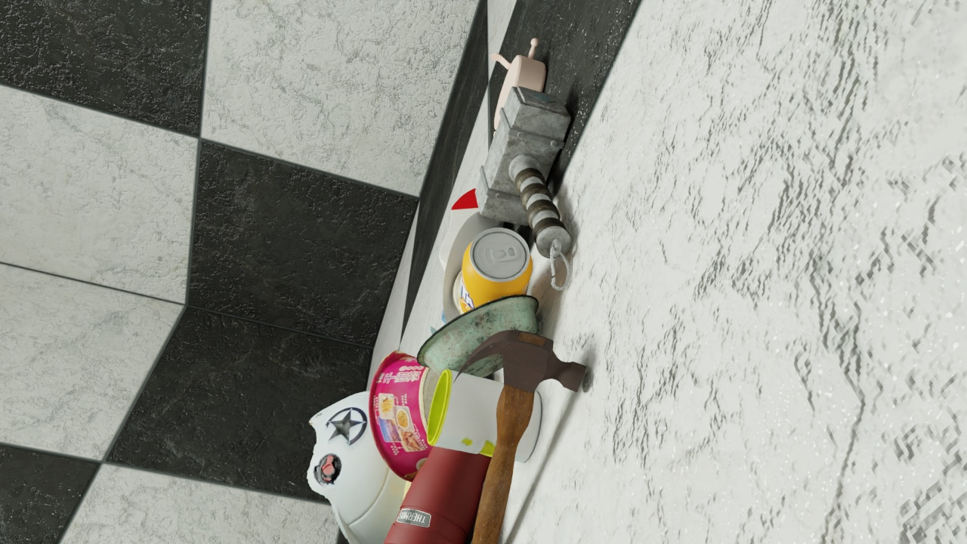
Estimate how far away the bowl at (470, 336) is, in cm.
80.6
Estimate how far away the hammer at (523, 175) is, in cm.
86.7
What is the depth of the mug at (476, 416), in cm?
75.5
